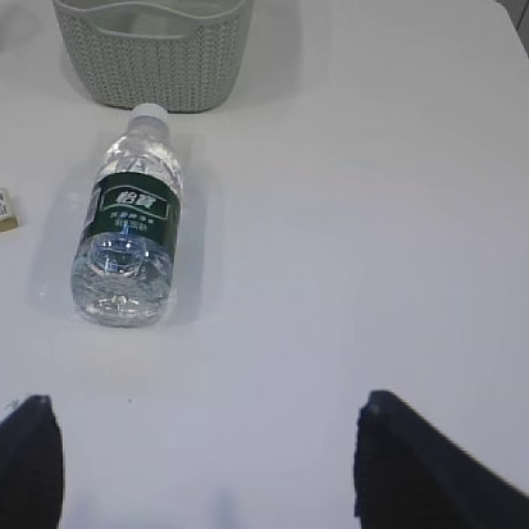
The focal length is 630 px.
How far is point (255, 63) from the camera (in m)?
0.576
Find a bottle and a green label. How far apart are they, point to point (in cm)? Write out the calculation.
Bottle: at (124, 258), depth ≈ 36.2 cm
Green label: at (133, 204), depth ≈ 38.3 cm
Gap in the image plane ≈ 3.4 cm
Depth gap = 38.3 − 36.2 = 2.1 cm
Total distance = √(gap in the image plane² + depth gap²) = √(3.4² + 2.1²) = 4.0 cm
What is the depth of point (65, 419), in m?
0.357
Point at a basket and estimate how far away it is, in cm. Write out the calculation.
Pixel: (164, 50)
Edge pixels: (69, 54), (242, 54)
Apparent size = 242 − 69 = 173 px
Physical size ≈ 13.7 cm
Depth = focal length × physical size ÷ apparent size = 630 × 13.7 ÷ 173 = 49.9 cm
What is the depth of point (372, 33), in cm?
60.5
